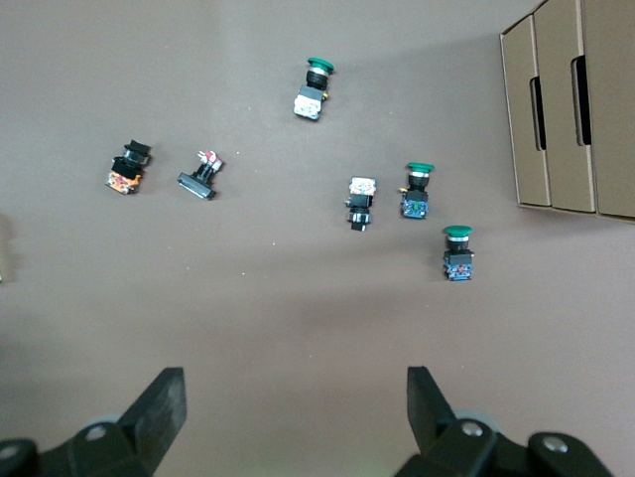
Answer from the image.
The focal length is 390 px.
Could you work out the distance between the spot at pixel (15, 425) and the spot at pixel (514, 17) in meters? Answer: 1.02 m
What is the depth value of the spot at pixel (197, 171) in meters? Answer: 0.56 m
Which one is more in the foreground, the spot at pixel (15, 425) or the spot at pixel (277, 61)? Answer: The spot at pixel (277, 61)
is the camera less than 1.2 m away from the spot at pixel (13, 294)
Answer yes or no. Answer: Yes
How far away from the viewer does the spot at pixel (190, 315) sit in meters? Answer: 0.61 m
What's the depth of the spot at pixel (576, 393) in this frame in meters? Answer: 0.62 m
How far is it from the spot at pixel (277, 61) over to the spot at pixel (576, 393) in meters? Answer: 0.70 m
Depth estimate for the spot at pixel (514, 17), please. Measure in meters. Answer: 0.53 m
